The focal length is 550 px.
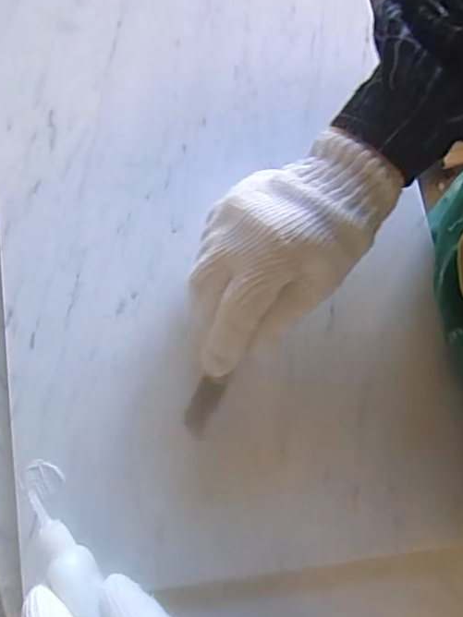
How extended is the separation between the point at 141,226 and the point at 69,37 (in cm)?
16.9

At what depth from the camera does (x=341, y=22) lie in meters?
0.465

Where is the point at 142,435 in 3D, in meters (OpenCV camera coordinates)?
(-0.060, 0.085, 0.352)

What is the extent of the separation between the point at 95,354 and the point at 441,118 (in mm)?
243

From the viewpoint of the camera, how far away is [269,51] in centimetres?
45.5

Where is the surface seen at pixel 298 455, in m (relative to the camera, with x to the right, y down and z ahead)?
(0.042, 0.099, 0.363)

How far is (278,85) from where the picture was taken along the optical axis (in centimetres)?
44.6

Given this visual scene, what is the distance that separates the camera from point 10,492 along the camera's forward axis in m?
0.332

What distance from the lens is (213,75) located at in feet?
1.449

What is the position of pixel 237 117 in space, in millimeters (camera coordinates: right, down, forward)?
(2, -140, 431)

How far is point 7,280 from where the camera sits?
0.366 m

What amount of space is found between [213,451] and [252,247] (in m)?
0.139

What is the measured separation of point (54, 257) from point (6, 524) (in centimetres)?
17.9

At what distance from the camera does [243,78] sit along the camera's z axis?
17.50 inches

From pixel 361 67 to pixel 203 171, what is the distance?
0.498 feet

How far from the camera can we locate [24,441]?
335mm

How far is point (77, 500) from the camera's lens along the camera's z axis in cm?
32.6
